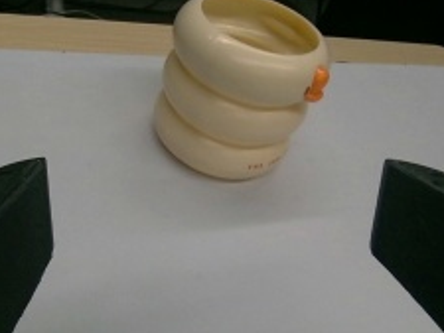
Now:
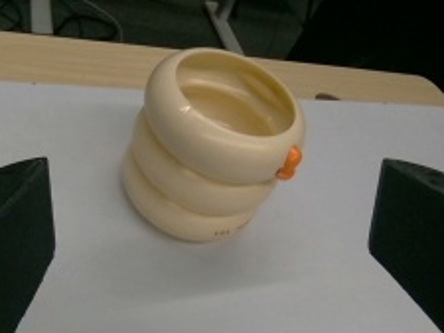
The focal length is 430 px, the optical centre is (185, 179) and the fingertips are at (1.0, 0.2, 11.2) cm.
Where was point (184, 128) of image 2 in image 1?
[214, 54]
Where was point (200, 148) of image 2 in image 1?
[230, 71]
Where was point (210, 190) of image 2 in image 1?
[242, 117]
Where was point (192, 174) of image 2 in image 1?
[224, 103]
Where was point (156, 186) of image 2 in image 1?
[190, 122]
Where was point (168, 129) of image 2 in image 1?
[199, 57]
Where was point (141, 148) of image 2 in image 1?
[172, 87]
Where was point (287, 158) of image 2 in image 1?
[314, 77]
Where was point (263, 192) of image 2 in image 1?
[293, 119]
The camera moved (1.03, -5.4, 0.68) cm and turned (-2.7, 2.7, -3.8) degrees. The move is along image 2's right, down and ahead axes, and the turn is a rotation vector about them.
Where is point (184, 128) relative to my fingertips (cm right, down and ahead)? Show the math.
Same point in image 1: (214, 54)
Lens distortion: small
Without the rotation = (214, 54) rotated by (2.7, -2.7, 3.8) degrees = (203, 34)
Shift in y = 34 − 128 = -94 px
Pixels from centre = 34 − 179 = -145 px
Depth = (focal length × move down − pixels from centre × move ahead) ÷ shift = (430 × (-5.4) − (-145) × 0.68) ÷ (-94) = (-2322 − (-98.6)) ÷ (-94) = -2223.4 ÷ (-94) = 23.7 cm
Right of the camera = (x − centre x) × depth ÷ focal length = (184 − 185) × 23.7 ÷ 430 = -0.1 cm
Down from the camera = (y − centre y) × depth ÷ focal length = (128 − 179) × 23.7 ÷ 430 = -2.8 cm
Offset = (right, down, depth) − fingertips = (-0.1, -2.8, 23.7) − (1.0, 0.2, 11.2) = (-1.1, -3.0, 12.5) cm
Is that point where the fingertips would close? no
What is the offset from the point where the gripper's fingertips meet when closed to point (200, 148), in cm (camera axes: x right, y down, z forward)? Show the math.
Same point in image 1: (230, 71)
Lens distortion: small
Without the rotation = (230, 71) rotated by (2.7, -2.7, 3.8) degrees = (218, 52)
Shift in y = 52 − 148 = -96 px
Pixels from centre = 52 − 179 = -127 px
Depth = (focal length × move down − pixels from centre × move ahead) ÷ shift = (430 × (-5.4) − (-127) × 0.68) ÷ (-96) = (-2322 − (-86.36)) ÷ (-96) = -2235.64 ÷ (-96) = 23.3 cm
Right of the camera = (x − centre x) × depth ÷ focal length = (200 − 185) × 23.3 ÷ 430 = 0.8 cm
Down from the camera = (y − centre y) × depth ÷ focal length = (148 − 179) × 23.3 ÷ 430 = -1.7 cm
Offset = (right, down, depth) − fingertips = (0.8, -1.7, 23.3) − (1.0, 0.2, 11.2) = (-0.2, -1.9, 12.1) cm
Is that point where the fingertips would close? no
